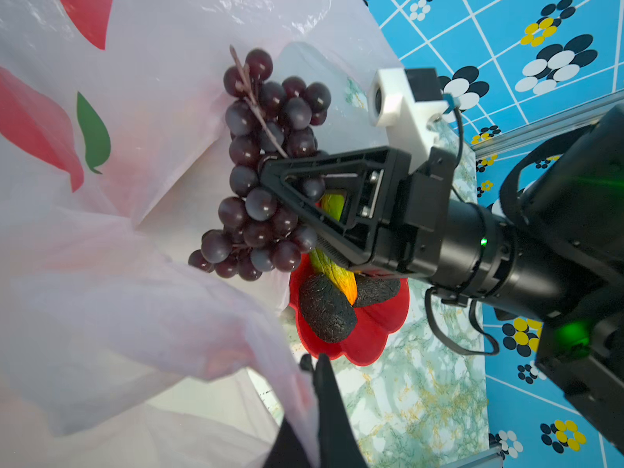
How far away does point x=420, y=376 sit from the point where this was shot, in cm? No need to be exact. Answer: Approximately 49 cm.
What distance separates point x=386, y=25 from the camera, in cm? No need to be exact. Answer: Approximately 51 cm.
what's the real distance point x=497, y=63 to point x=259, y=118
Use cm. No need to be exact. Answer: Approximately 66 cm.
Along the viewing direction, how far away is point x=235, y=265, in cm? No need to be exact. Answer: Approximately 18 cm.
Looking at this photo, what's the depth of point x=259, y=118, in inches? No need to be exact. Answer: Approximately 6 in.
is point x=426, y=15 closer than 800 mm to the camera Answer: Yes.
